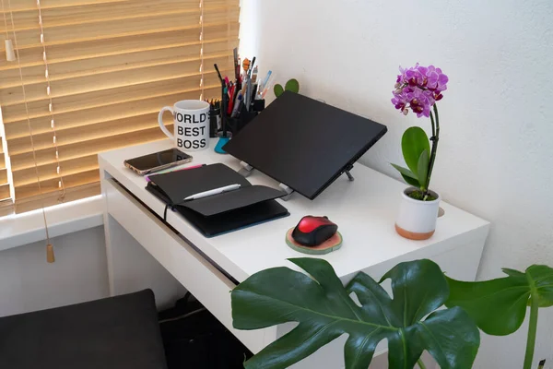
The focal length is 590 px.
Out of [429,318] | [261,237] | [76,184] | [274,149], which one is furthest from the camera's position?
[76,184]

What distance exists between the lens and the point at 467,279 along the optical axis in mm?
1141

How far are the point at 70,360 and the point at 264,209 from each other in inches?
17.9

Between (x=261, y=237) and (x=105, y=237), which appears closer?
(x=261, y=237)

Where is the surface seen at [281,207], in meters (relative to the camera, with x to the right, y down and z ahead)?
(0.01, 0.04, 1.12)

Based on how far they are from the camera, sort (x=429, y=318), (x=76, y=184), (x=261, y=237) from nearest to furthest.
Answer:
(x=429, y=318), (x=261, y=237), (x=76, y=184)

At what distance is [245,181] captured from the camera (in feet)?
3.87

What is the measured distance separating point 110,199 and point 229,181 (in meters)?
0.35

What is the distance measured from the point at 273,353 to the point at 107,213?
81 centimetres

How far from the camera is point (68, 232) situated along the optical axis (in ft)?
4.64

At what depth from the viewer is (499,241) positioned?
3.65 feet

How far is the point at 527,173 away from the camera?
1.04m

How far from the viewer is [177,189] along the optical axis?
113cm

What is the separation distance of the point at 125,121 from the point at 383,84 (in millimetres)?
652

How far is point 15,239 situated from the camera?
1.33m

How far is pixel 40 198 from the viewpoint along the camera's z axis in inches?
55.2

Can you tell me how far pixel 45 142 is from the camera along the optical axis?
138 centimetres

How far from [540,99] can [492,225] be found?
0.26m

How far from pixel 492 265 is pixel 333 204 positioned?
325 millimetres

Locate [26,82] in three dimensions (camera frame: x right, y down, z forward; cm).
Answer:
(-55, -22, 131)

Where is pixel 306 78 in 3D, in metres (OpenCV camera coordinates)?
(0.07, -0.26, 1.46)

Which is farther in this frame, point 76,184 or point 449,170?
point 76,184

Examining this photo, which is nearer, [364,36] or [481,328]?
[481,328]
